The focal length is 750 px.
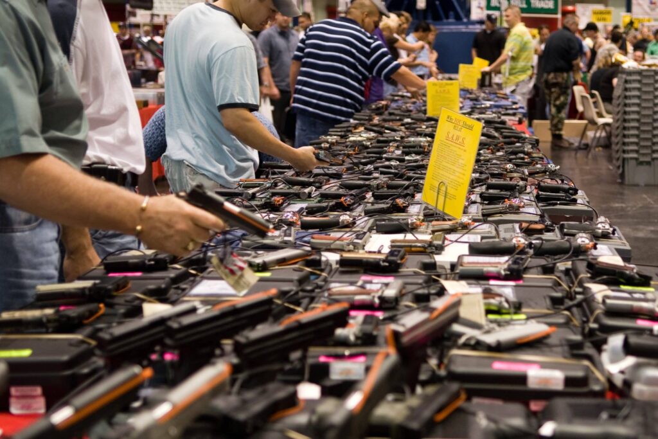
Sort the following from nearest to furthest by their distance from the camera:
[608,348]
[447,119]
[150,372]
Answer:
1. [150,372]
2. [608,348]
3. [447,119]

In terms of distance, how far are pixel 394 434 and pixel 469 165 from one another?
148cm

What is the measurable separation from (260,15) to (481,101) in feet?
14.7

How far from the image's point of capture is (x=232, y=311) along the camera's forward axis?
56.9 inches

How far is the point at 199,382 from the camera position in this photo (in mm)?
1114

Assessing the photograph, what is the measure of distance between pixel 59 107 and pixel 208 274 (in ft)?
1.88

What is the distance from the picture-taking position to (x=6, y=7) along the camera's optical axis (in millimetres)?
1711

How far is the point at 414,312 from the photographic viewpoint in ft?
4.77

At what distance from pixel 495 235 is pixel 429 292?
679 millimetres

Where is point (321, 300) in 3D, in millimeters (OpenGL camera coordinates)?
(-17, -190, -1773)

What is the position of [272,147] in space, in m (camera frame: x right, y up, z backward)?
(-0.25, 0.32, -3.33)

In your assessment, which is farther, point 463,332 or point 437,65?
point 437,65

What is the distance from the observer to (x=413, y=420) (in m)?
1.15

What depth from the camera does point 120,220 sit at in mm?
1685

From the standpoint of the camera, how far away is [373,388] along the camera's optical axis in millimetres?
1120

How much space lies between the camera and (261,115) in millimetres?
4480

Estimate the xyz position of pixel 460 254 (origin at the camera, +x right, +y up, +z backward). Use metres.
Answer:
(0.38, -0.10, -2.19)

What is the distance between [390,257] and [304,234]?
536mm

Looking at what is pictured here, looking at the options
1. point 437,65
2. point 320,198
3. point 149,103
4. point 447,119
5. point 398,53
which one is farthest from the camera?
point 437,65

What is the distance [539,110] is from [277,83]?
625 centimetres

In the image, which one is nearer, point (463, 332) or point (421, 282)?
point (463, 332)

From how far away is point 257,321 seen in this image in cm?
151
